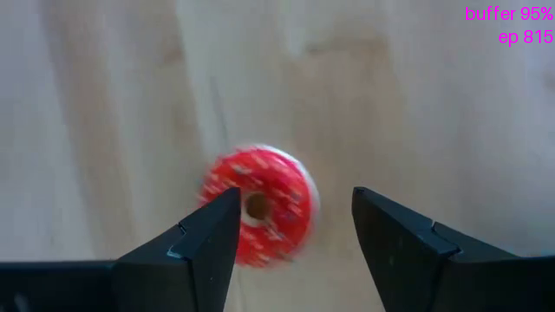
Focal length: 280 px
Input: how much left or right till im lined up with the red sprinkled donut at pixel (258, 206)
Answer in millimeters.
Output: Roughly 18 mm left.
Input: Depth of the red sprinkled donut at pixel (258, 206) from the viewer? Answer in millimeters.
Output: 113 mm.
